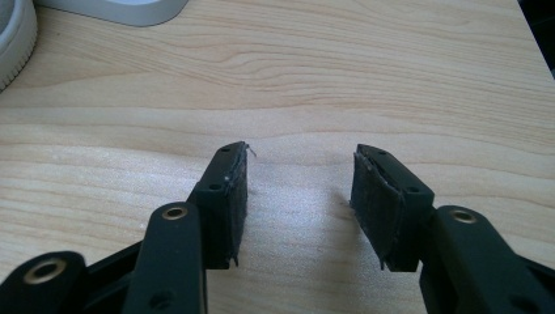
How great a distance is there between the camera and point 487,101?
5.74 inches

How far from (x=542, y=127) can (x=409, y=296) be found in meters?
0.115

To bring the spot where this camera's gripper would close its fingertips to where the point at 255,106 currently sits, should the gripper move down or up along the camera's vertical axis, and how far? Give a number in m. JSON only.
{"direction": "up", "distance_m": 0.032}

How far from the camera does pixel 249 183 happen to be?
0.112m

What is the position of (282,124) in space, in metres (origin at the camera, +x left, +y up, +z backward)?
(-0.003, 0.015, -0.128)

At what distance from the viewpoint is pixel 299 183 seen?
11.4 centimetres

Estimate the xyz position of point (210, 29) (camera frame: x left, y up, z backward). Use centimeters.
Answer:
(3.7, 7.1, -15.7)

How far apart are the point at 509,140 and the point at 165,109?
6.35 inches

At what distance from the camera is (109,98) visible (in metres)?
0.128

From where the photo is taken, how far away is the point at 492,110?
142 mm

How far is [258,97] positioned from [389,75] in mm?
71

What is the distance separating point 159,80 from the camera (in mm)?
136

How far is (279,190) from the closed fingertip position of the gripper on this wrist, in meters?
0.009

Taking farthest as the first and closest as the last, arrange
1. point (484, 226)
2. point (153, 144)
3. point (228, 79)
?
point (228, 79) > point (153, 144) > point (484, 226)

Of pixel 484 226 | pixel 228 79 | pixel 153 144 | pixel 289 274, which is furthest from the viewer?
pixel 228 79

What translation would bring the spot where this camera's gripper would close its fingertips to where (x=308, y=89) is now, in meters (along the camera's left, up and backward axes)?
(-0.007, 0.042, -0.028)

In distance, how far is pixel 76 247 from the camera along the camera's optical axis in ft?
0.314

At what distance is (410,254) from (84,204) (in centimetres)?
10.9

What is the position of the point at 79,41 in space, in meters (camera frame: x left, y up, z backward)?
(0.102, 0.060, -0.145)

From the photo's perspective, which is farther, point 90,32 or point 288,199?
point 90,32

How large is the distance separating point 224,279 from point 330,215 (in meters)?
0.045

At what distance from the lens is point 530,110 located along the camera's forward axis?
0.474 feet

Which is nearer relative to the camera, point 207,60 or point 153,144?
point 153,144

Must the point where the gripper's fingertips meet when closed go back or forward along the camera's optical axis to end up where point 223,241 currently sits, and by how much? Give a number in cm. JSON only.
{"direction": "back", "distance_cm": 4.4}

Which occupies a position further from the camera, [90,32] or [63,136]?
[90,32]

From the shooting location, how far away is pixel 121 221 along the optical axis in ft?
0.332

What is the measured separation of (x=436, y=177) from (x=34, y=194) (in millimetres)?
158
